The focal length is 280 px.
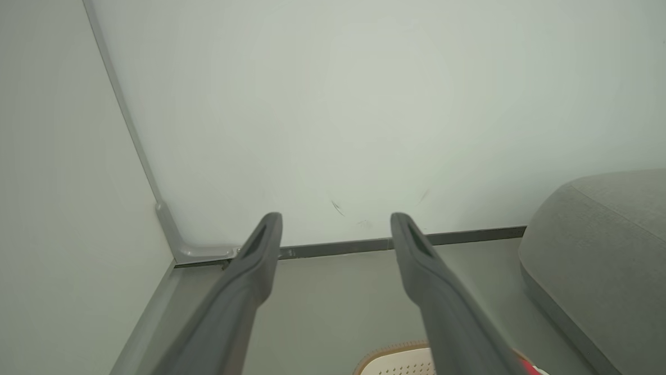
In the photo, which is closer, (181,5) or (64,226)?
(64,226)

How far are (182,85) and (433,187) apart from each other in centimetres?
73.3

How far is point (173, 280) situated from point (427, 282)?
3.083ft

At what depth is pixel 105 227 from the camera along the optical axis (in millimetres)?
566

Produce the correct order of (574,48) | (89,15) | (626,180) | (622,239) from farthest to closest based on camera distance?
(574,48), (89,15), (626,180), (622,239)

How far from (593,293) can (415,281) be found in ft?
2.037

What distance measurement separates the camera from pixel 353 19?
0.632 metres

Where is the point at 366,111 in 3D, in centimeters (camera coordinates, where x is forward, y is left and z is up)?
(72.1, -8.9, 20.0)

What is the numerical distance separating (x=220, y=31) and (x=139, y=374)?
31.03 inches

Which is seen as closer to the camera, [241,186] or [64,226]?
[64,226]

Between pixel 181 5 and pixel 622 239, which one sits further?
pixel 181 5

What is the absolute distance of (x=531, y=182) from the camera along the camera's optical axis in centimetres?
83.6

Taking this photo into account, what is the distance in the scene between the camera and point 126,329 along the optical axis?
0.569m

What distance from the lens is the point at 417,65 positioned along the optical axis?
678mm

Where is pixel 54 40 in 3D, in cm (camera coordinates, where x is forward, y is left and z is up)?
(49.5, 51.4, 27.1)

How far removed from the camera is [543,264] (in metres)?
0.585

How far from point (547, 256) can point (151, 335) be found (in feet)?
3.156

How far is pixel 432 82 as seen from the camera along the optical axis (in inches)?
27.36

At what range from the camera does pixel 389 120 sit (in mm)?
734

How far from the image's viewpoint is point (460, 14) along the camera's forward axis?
62.7 centimetres

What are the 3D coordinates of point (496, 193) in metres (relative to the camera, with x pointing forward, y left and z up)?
(0.848, -0.523, -0.017)

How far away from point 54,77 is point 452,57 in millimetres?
829

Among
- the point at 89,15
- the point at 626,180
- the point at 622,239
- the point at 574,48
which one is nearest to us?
the point at 622,239
